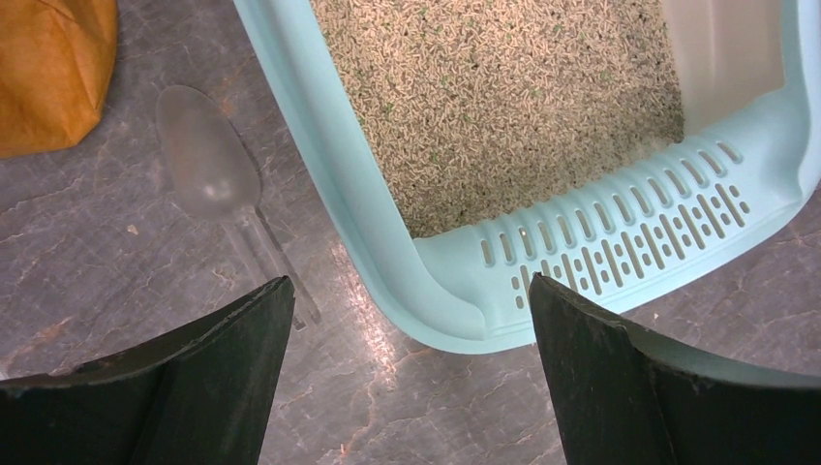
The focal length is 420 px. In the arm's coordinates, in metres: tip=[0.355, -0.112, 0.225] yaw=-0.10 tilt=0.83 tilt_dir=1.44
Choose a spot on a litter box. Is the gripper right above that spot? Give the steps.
Litter box: pixel (373, 232)
Going straight down, the gripper lands at: (407, 258)
Gap right in the picture ≈ -0.021 m
Gap up in the picture ≈ 0.014 m
Picture right, in the arm's axes = (cos(yaw), sin(yaw)) = (cos(-0.10), sin(-0.10)) = (0.995, -0.100)
Picture up, in the arm's axes = (-sin(yaw), cos(yaw)) = (0.100, 0.995)
Move = gap right · picture right + gap up · picture up = -0.021 · (0.995, -0.100) + 0.014 · (0.100, 0.995) = (-0.019, 0.016) m
Goal = tip + move = (0.355, -0.112) + (-0.019, 0.016) = (0.336, -0.096) m
Length of the move = √((-0.019)² + 0.016²) = 0.025 m
Lined up (within 0.02 m)? 0.025 ≥ 0.02, so no
